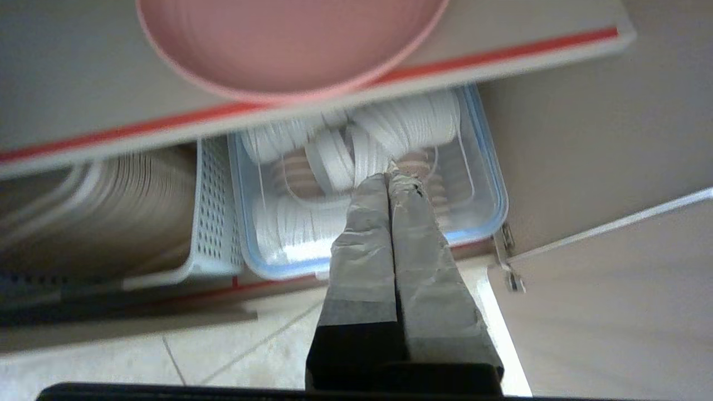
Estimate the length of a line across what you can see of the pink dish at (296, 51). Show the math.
Real size ≈ 14.9 cm
Edges: (156, 51), (412, 51)
Apparent size = 412 - 156 = 256 px
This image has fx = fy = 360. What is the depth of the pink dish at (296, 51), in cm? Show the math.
Depth = focal length × real size / apparent size = 360 × 14.9 / 256 = 21.0 cm
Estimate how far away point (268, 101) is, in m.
0.194
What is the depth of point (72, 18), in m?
0.260
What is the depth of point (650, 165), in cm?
22.2
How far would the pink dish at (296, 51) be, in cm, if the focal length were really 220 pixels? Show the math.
Depth = focal length × real size / apparent size = 220 × 14.9 / 256 = 12.8 cm
